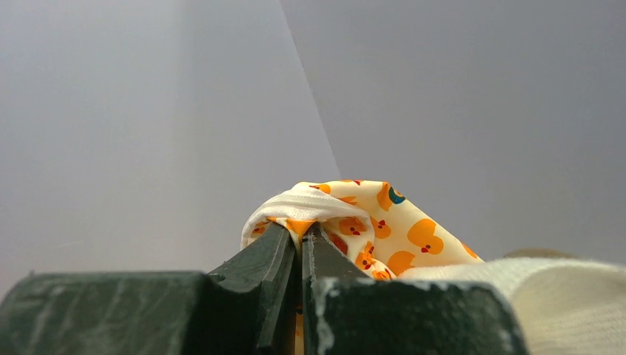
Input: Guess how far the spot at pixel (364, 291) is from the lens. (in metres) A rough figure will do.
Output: The estimated depth of the spot at pixel (364, 291) from the camera is 0.03 metres.
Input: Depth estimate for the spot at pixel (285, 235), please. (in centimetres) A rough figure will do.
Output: The camera sees the spot at pixel (285, 235) at a depth of 11 centimetres.
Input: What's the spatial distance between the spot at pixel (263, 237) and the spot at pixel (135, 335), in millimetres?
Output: The segment joining the spot at pixel (263, 237) and the spot at pixel (135, 335) has a length of 76 millimetres.
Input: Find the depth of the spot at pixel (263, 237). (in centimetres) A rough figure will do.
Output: The distance between the lens and the spot at pixel (263, 237) is 11 centimetres.
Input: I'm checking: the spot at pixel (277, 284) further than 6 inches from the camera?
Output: No
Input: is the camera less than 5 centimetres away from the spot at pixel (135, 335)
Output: Yes
